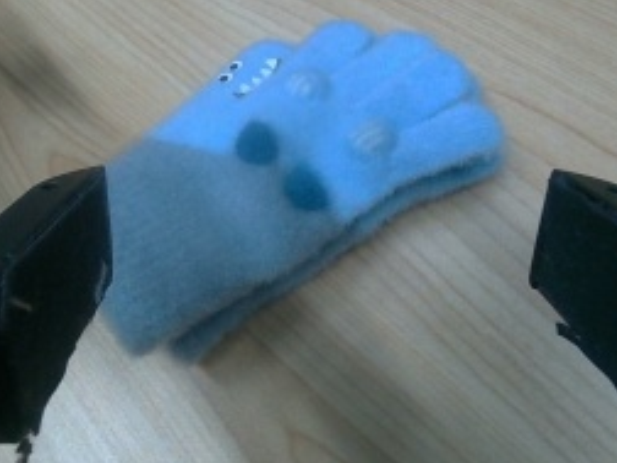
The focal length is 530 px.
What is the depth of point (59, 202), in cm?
8.1
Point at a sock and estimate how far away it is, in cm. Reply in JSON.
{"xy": [263, 180], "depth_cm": 15.3}
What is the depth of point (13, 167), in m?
0.197
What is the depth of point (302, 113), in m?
0.162
